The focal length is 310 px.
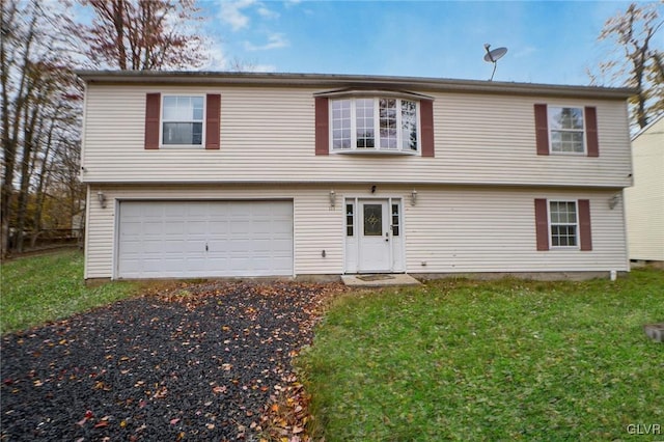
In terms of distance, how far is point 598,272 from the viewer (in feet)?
28.3

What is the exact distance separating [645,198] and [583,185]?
6.19m

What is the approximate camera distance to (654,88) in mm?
14148

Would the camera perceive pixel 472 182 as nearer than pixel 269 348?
No

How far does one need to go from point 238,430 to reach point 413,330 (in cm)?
283

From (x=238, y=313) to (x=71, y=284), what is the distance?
5539 mm

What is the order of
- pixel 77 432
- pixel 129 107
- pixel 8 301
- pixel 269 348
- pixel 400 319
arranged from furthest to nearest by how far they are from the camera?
pixel 129 107 → pixel 8 301 → pixel 400 319 → pixel 269 348 → pixel 77 432

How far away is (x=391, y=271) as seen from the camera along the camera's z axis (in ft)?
26.9

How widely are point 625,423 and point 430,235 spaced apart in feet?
19.6

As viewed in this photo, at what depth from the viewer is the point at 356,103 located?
7.96 meters

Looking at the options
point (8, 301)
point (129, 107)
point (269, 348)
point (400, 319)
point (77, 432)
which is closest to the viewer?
point (77, 432)

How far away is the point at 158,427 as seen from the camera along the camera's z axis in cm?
255

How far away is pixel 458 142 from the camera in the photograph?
829 cm

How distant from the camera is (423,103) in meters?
8.26

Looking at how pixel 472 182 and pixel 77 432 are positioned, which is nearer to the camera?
pixel 77 432

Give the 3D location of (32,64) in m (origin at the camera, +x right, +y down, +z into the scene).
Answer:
(-10.99, -5.73, 11.23)

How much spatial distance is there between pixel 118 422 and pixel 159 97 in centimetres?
754

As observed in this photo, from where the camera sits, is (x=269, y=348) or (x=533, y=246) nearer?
(x=269, y=348)

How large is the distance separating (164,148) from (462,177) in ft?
25.4

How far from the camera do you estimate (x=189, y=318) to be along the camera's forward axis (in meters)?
5.22

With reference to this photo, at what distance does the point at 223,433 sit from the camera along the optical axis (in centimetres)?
248

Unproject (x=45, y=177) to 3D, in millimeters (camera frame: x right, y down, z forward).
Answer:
(-14207, -2132, 15156)

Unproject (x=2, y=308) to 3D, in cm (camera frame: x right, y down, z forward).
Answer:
(-650, 173, 604)
